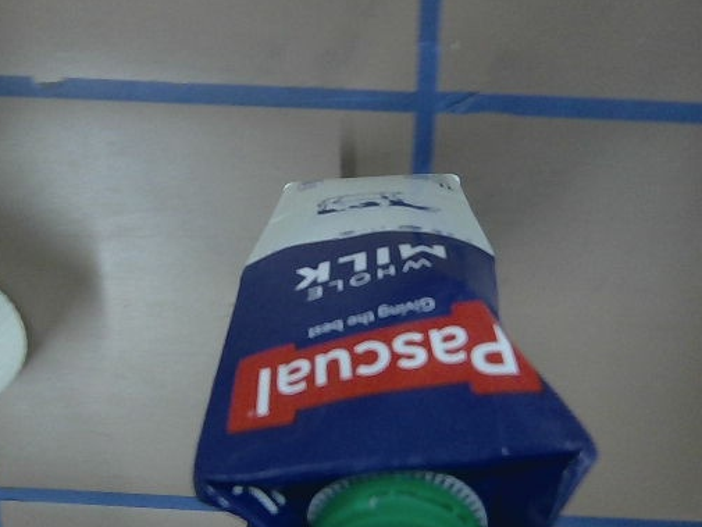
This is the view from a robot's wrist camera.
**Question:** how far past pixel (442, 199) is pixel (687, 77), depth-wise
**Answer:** Roughly 9.4 centimeters

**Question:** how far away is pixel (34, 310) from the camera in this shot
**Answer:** Roughly 34.6 centimeters

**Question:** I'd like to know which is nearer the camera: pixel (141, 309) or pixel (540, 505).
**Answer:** Pixel (540, 505)

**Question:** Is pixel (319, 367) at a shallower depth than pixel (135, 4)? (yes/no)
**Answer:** Yes

